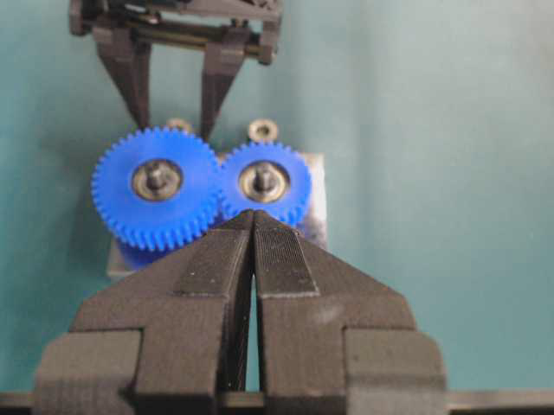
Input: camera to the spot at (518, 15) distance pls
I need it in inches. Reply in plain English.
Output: Along the camera's viewing axis, the spot at (518, 15) is 20.2in out.
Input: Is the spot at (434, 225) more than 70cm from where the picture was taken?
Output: no
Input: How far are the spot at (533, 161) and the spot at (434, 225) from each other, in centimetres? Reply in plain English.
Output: distance from the spot at (533, 161) to the spot at (434, 225) is roughly 10.4cm
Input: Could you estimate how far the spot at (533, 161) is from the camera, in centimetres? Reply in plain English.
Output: The depth of the spot at (533, 161) is 43.5cm.
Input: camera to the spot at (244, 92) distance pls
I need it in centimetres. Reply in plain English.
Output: The camera sees the spot at (244, 92) at a depth of 46.9cm.
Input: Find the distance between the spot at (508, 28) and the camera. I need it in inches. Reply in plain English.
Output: The spot at (508, 28) appears at a camera distance of 19.9in.
